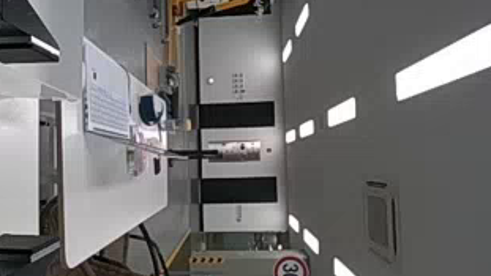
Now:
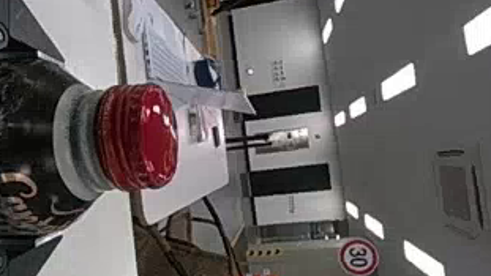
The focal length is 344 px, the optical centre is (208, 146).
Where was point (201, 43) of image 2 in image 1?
[162, 51]
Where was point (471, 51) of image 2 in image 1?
[399, 97]
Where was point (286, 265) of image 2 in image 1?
[225, 275]
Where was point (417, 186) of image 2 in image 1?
[349, 210]
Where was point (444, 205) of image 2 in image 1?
[369, 230]
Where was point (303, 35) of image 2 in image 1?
[265, 52]
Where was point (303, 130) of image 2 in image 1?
[256, 142]
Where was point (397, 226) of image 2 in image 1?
[329, 244]
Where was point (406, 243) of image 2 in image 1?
[336, 260]
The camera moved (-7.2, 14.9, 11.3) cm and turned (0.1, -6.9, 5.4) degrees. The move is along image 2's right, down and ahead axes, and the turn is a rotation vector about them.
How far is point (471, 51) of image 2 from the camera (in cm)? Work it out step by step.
Same point in image 1: (399, 97)
Lens distortion: small
With the camera's turn undone = (399, 97) rotated by (-0.1, 6.9, -5.4) degrees = (451, 73)
Disparity in y = 73 - 51 = 22 px
Pixels from centre = 73 - 146 = -73 px
Depth = (focal length * move down - pixels from centre * move ahead) / disparity = (344 * 14.9 - (-73) * 11.3) / 22 = (5125.6 - (-824.9)) / 22 = 5950.5 / 22 = 270.5 cm
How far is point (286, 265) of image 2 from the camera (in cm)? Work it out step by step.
Same point in image 1: (225, 275)
Lens distortion: small
With the camera's turn undone = (225, 275) rotated by (-0.1, 6.9, -5.4) degrees = (279, 274)
Disparity in y = 274 - 265 = 9 px, too small to triangulate
Estimated depth ~ 485.8 cm
